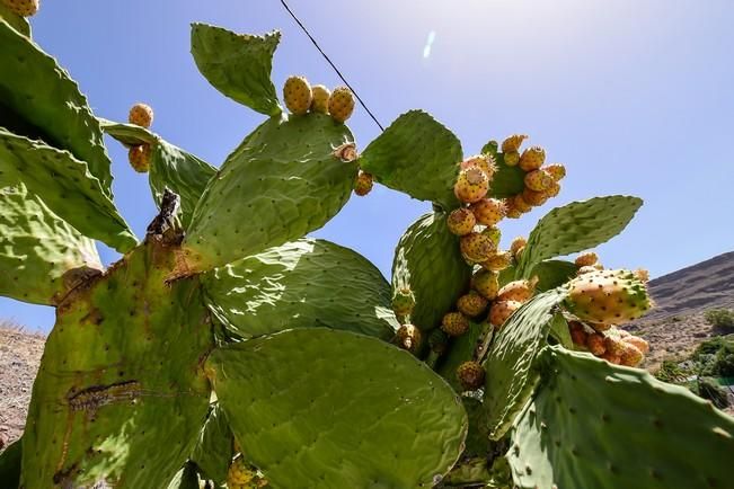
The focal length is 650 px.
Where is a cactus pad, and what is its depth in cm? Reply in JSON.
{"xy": [301, 291], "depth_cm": 86.9}
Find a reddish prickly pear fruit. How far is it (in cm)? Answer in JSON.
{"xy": [608, 296], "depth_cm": 64.9}
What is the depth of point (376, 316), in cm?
86.0
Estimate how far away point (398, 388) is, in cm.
69.5
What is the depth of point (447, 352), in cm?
88.8
